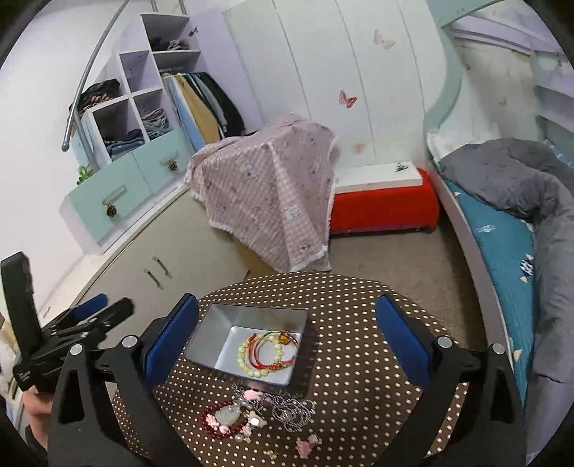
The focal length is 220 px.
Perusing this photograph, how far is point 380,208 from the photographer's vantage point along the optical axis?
125.7 cm

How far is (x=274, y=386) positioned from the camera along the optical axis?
182 mm

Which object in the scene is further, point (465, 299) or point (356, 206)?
point (356, 206)

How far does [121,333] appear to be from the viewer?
2.005ft

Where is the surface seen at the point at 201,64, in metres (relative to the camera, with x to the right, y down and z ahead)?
(-0.621, -1.249, 1.183)

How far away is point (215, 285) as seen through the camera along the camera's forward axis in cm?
114.9

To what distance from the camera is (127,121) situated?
0.815 meters

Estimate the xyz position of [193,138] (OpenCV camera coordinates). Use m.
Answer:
(-0.515, -0.537, 1.089)

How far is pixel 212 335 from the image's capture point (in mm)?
278

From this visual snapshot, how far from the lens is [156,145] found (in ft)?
2.983

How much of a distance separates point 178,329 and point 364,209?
134.2 centimetres

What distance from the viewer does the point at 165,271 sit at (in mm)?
856

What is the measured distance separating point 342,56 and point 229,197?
1.138m

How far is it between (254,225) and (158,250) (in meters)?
0.478

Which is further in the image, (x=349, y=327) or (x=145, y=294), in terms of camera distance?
(x=145, y=294)

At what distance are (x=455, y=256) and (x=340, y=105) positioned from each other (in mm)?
1200

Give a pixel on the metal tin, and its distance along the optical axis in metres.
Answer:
[215, 323], 0.289 metres

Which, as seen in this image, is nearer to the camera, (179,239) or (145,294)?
(145,294)
